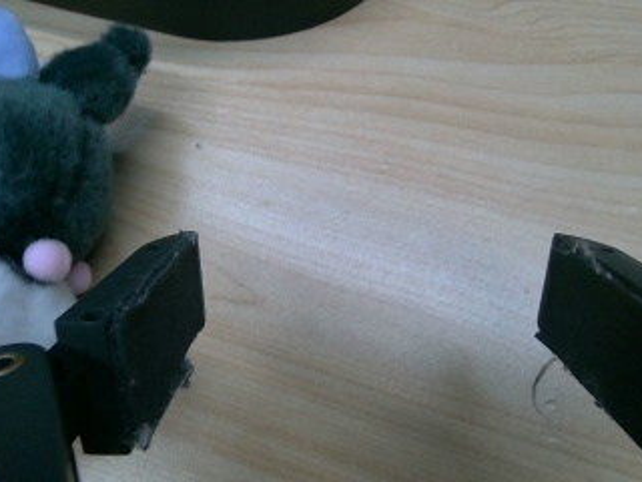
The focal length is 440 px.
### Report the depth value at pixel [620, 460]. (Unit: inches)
approx. 4.3 inches

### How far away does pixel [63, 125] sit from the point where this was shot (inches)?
approx. 4.3 inches

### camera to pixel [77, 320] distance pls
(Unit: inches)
approx. 2.5 inches

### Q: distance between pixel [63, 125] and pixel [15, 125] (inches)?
approx. 0.4 inches

